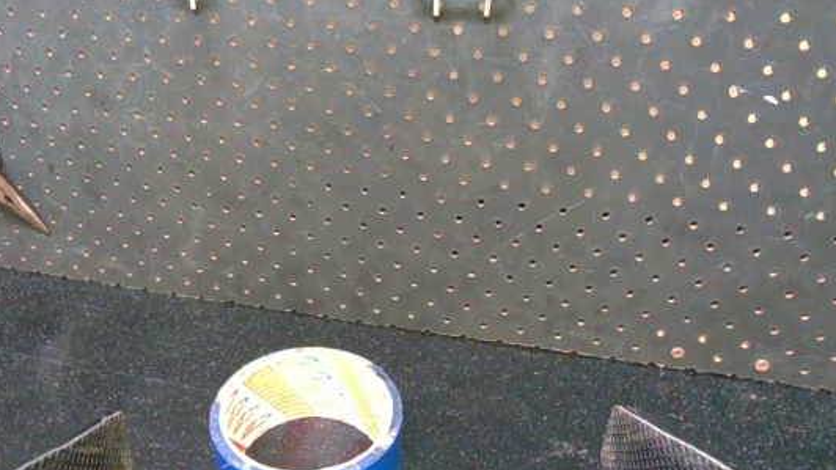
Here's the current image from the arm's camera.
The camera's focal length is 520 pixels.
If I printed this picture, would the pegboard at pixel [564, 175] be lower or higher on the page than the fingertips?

The pegboard at pixel [564, 175] is higher in the picture.

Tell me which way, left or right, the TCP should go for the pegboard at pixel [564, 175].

Right, judging by the image.

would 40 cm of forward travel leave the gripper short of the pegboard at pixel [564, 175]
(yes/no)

no

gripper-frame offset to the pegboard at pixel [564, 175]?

Move the gripper 11.6 cm to the right, 3.0 cm down and 23.0 cm forward.

